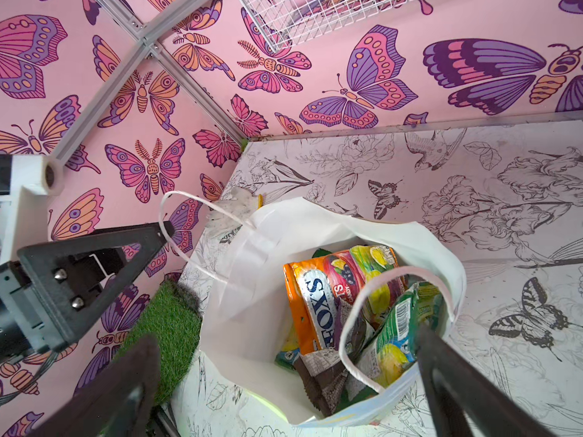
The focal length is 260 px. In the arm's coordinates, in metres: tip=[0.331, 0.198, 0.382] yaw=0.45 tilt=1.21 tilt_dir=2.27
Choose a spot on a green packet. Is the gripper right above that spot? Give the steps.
Green packet: at (387, 358)
Going straight down, the gripper lands at: (441, 399)
Offset right in the picture ≈ -0.008 m
Offset up in the picture ≈ 0.020 m
Picture right, in the arm's axes = (cos(yaw), sin(yaw)) = (cos(0.45), sin(0.45)) = (0.900, 0.435)
Picture up, in the arm's axes = (-sin(yaw), cos(yaw)) = (-0.435, 0.900)
Move = offset right * picture right + offset up * picture up = -0.008 * (0.900, 0.435) + 0.020 * (-0.435, 0.900) = (-0.016, 0.015) m
Target = tip + move = (0.331, 0.198) + (-0.016, 0.015) = (0.315, 0.213) m
Length of the move = sqrt((-0.016)^2 + 0.015^2) = 0.022 m
Lined up (within 0.02 m)? 0.022 >= 0.02, so no
